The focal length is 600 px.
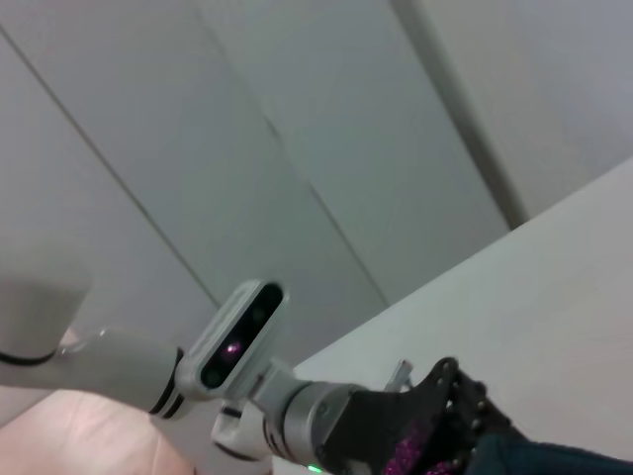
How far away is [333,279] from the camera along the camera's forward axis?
1492 mm

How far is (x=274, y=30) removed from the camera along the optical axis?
1.26m

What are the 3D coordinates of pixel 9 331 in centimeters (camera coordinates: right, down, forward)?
(-19.8, 5.8, 38.2)

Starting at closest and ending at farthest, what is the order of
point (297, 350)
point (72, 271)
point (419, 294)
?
point (72, 271)
point (419, 294)
point (297, 350)

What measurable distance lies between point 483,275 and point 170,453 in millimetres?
1628

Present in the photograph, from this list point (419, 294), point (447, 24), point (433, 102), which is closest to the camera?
point (419, 294)

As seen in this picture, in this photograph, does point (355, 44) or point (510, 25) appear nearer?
point (510, 25)

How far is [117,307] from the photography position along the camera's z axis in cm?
148.5

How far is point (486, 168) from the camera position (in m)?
1.38

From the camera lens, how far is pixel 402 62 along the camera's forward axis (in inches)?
50.40

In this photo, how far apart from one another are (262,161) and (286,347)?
49.6 cm

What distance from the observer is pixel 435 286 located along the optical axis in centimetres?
81.1

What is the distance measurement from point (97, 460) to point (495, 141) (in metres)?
1.81

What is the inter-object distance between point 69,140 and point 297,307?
2.152ft

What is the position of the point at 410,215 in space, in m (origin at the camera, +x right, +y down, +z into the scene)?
(0.208, -0.059, 1.422)

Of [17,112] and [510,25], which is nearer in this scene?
[510,25]

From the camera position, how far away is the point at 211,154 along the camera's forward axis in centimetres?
137.0

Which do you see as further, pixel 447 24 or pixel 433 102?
pixel 433 102

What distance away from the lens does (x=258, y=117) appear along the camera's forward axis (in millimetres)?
1341

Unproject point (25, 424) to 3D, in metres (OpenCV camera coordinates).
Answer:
(-1.251, 0.773, 2.537)

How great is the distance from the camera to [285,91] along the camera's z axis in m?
1.31

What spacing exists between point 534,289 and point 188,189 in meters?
0.92

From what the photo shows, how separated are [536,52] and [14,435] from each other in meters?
2.53
